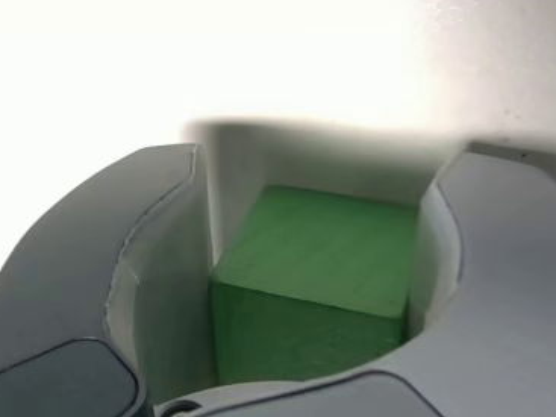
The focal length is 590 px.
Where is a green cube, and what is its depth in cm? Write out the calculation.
Location: (321, 279)
Edge pixels: (212, 281), (406, 302)
Apparent size = sqrt((406 - 212)**2 + (302 - 281)**2) = 195 px
Real size ~ 3.8 cm
Distance = focal length * real size / apparent size = 590 * 3.8 / 195 = 11.5 cm
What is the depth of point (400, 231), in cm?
13.0
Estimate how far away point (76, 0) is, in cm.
14.8
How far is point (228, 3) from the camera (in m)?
0.13
